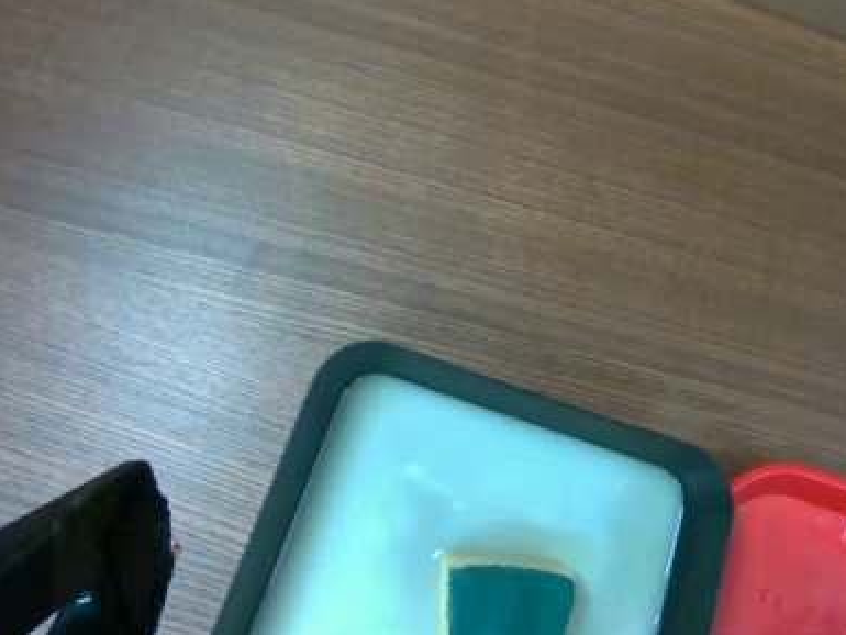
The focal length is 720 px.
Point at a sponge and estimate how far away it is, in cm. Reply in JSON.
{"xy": [510, 596], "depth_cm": 28.9}
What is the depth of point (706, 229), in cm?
39.2
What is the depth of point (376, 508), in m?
0.320
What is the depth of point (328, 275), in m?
0.356
